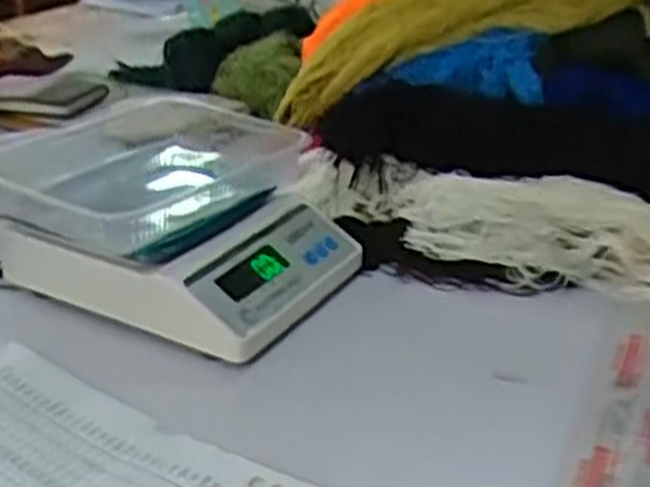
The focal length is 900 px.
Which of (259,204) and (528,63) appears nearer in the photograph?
(259,204)

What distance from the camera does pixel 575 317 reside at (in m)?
0.791

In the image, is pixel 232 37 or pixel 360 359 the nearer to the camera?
pixel 360 359

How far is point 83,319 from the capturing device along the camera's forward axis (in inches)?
27.95

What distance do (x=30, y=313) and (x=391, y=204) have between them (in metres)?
0.354

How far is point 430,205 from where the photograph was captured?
84.1 centimetres

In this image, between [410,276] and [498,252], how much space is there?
82 millimetres

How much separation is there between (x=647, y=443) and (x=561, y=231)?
0.826 feet

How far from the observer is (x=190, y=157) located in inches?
32.93

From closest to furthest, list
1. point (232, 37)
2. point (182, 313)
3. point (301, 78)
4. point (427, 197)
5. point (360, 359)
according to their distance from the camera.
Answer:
1. point (182, 313)
2. point (360, 359)
3. point (427, 197)
4. point (301, 78)
5. point (232, 37)

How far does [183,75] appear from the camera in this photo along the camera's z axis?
3.934 ft

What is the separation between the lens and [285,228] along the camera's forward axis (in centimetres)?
76.1

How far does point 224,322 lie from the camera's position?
65.5cm

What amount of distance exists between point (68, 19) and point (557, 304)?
3.244ft

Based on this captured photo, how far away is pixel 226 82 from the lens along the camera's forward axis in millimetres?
1183

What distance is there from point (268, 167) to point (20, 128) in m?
0.405

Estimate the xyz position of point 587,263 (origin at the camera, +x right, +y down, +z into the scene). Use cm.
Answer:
(23.7, 1.8, 81.4)

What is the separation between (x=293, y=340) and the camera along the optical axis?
70.7cm

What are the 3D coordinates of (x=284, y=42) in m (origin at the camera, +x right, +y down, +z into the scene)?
(-0.054, -0.265, 1.189)

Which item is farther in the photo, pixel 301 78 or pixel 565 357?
pixel 301 78

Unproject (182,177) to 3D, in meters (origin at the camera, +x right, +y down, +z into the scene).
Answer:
(-0.134, -0.062, 0.851)

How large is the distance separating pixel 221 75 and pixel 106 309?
565 millimetres

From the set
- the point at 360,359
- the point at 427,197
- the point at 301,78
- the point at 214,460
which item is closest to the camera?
the point at 214,460
